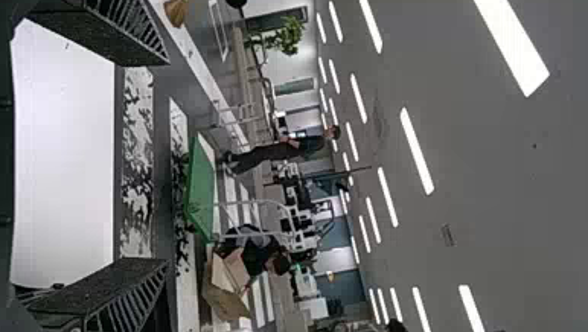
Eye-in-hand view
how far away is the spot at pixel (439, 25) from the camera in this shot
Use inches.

Its depth is about 132 in.

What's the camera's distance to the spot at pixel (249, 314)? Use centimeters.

It's 317 cm away.

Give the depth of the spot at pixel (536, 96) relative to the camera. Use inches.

The depth is 86 in.

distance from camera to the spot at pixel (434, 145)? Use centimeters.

Close to 404 cm.

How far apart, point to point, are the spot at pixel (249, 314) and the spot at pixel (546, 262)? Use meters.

~2.50 m

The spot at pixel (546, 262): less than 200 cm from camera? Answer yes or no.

No

